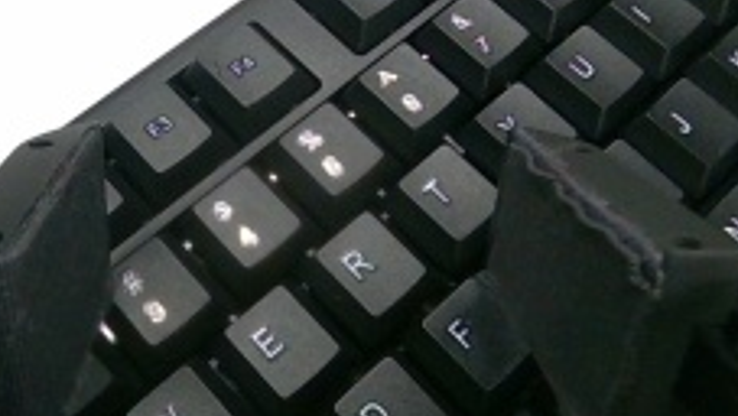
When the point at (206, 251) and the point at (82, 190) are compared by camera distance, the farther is the point at (206, 251).
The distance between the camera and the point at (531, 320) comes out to 0.09 m.
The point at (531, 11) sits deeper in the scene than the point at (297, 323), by 0.03 m.
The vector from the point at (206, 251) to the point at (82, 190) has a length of 0.03 m.
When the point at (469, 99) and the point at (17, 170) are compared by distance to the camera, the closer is the point at (17, 170).
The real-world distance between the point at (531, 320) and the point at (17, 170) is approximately 0.07 m.
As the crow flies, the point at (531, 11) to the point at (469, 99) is 0.02 m.
